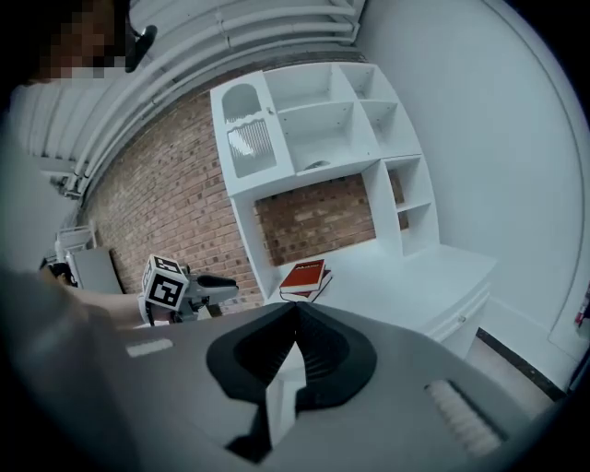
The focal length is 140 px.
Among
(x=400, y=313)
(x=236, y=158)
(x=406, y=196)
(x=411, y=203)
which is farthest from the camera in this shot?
(x=406, y=196)

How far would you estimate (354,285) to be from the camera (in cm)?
55.0

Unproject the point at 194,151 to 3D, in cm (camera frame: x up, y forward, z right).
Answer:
(61.7, 81.1, -77.8)

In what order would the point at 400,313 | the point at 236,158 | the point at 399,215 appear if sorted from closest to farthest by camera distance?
the point at 400,313 → the point at 236,158 → the point at 399,215

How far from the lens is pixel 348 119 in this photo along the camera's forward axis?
0.608 meters

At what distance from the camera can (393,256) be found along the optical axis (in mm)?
656

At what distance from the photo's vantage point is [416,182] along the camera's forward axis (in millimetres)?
626

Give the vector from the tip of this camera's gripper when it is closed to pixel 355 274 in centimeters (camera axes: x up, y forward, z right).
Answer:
(-14.1, 52.7, 28.3)

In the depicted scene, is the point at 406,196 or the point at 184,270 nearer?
the point at 184,270

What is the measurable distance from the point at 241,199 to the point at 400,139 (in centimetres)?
94.0

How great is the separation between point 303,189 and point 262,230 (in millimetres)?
370

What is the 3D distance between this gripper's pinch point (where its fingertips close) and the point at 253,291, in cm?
96.1

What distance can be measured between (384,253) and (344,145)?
689mm

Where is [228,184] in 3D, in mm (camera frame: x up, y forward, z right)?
(210, 540, -298)

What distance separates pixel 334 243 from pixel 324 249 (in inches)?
2.98

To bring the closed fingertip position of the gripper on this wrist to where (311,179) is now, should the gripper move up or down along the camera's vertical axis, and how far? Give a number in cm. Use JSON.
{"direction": "up", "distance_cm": 32.8}

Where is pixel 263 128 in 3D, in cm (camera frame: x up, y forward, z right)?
(45.9, 51.4, -15.2)

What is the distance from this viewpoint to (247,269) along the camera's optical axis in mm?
921

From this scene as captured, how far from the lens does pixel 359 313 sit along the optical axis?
0.385 metres

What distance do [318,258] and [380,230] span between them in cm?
40.1

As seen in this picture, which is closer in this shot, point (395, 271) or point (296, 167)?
point (395, 271)

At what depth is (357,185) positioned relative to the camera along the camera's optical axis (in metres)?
0.846

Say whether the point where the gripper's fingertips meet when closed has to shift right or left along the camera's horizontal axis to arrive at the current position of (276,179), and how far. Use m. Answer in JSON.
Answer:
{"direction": "left", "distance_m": 0.082}

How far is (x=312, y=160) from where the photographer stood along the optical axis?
0.764 m

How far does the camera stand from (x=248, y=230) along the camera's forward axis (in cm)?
64.2

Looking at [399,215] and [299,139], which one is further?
[399,215]

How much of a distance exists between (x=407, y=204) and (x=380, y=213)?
0.191 metres
